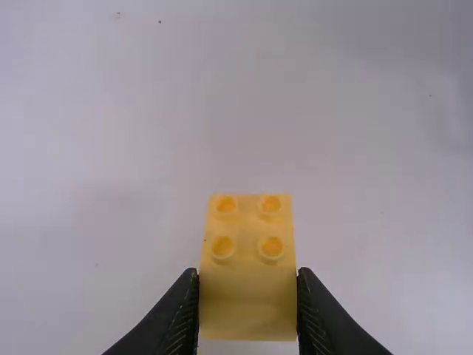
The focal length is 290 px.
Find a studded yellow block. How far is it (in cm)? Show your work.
Position in the image: (247, 275)
Edges: (247, 195), (247, 339)
Span in pixels = 339 - 195 = 144 px
Physical span ≈ 4.7 cm
Depth = focal length × physical span / span in pixels = 290 × 4.7 / 144 = 9.5 cm
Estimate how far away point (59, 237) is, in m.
0.178
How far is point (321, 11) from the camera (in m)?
0.241
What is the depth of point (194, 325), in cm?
8.6
